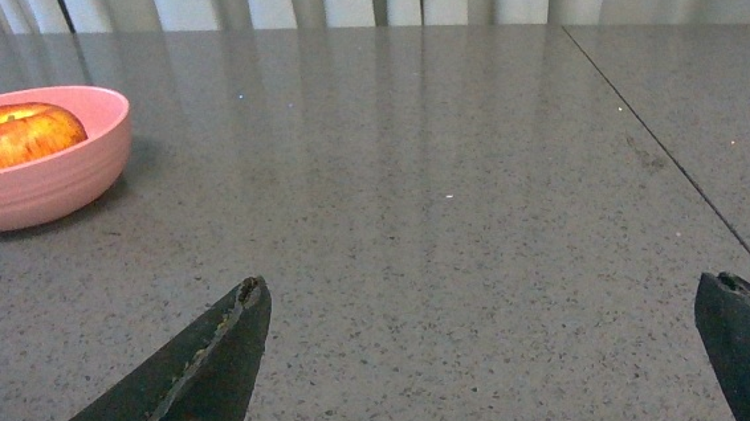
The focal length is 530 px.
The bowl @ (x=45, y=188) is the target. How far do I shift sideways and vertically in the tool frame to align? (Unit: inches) 8.7 inches to the left and 3.4 inches down
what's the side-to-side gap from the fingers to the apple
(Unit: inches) 9.7 inches to the left
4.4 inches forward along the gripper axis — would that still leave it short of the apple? Yes
